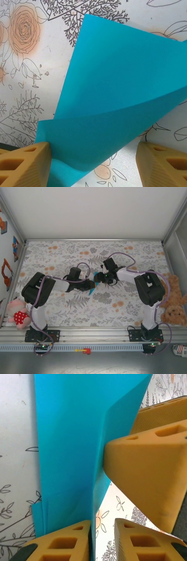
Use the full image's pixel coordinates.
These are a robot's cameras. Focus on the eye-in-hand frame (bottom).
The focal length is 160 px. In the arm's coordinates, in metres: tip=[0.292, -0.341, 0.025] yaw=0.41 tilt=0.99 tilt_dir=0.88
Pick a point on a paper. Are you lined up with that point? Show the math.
Paper: at (71, 445)
Going straight down, the gripper lands at: (103, 526)
Offset right in the picture ≈ -0.017 m
Offset up in the picture ≈ 0.049 m
Picture right, in the arm's axes = (cos(yaw), sin(yaw)) = (cos(0.41), sin(0.41)) = (0.917, 0.399)
Picture up, in the arm's axes = (-sin(yaw), cos(yaw)) = (-0.399, 0.917)
Move = offset right × picture right + offset up × picture up = -0.017 × (0.917, 0.399) + 0.049 × (-0.399, 0.917) = (-0.035, 0.038) m
New position = tip + move = (0.292, -0.341) + (-0.035, 0.038) = (0.257, -0.303) m
Length of the move = √((-0.035)² + 0.038²) = 0.052 m
Lined up (within 0.02 m)? 0.052 ≥ 0.02, so no
